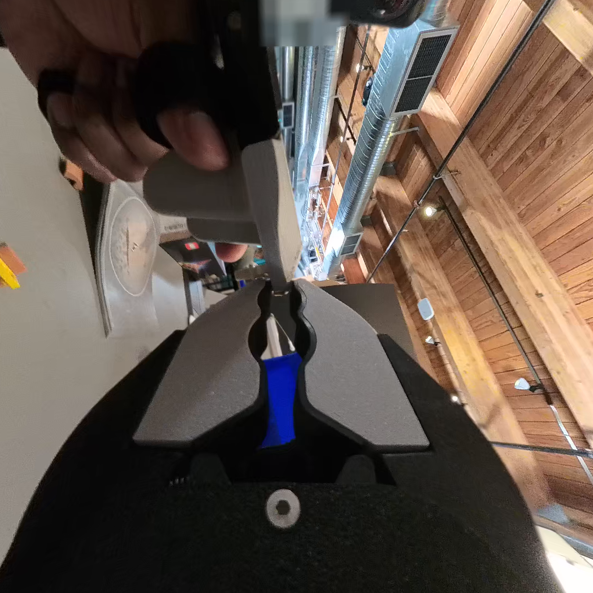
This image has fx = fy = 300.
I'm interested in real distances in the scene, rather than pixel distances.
1. How far do you reckon the spot at x=519, y=180 is from the spot at x=566, y=79? Round it. Tell me briefly.
Somewhere around 72cm.
2. Measure how far the spot at x=5, y=423 and the spot at x=432, y=351 are from each other. Round it. Tell me briefly.
It comes to 511cm.
3. I need to know which is nearer the camera, the spot at x=192, y=398 or the spot at x=519, y=180. Tell me briefly.
Should be the spot at x=192, y=398.
